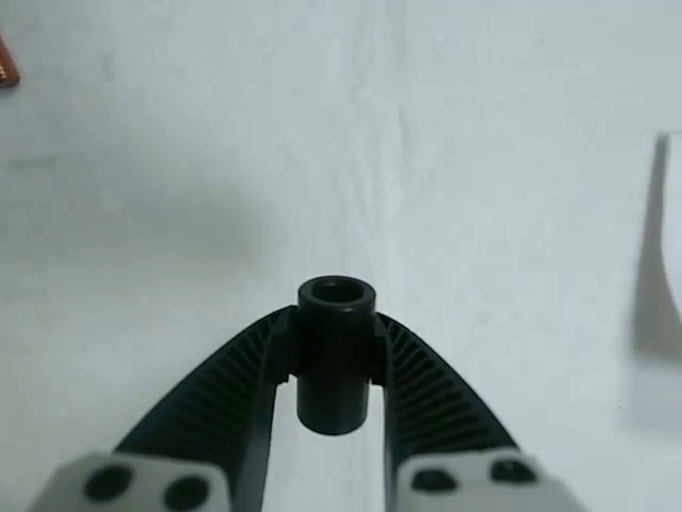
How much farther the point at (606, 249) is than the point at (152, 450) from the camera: 10 centimeters.
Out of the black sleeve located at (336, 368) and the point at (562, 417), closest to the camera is the black sleeve located at (336, 368).
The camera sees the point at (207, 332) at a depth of 18 centimeters.
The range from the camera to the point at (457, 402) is 9 centimeters.
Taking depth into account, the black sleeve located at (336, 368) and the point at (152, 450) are 6 centimeters apart.
